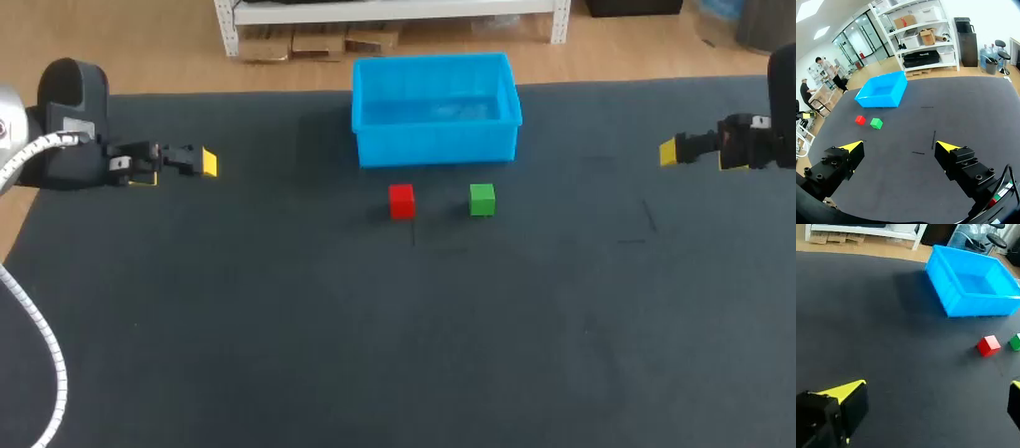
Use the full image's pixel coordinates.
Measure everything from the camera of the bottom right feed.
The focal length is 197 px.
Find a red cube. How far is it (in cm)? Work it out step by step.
Location: (986, 346)
Edges: (978, 351), (998, 341)
Apparent size = √((998 - 978)² + (351 - 341)²) = 22 px
Actual size ≈ 4.4 cm
Depth = focal length × actual size / apparent size = 197 × 4.4 / 22 = 39.4 cm
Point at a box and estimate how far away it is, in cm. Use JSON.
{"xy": [979, 306], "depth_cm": 41.4}
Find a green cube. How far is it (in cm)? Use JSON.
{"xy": [1019, 341], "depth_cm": 41.3}
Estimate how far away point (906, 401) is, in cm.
25.6
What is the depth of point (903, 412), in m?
0.242
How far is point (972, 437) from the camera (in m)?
0.250
